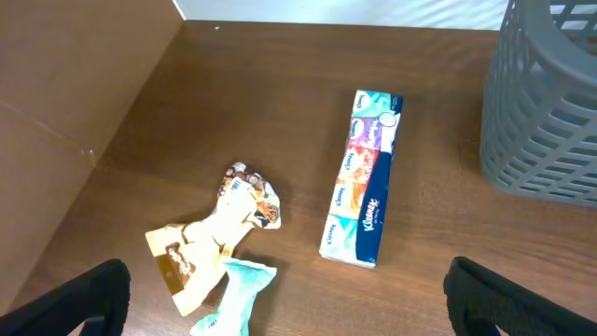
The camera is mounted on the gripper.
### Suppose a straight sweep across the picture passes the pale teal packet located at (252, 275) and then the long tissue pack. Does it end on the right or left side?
right

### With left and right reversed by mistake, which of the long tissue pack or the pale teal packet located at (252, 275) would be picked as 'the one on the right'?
the pale teal packet

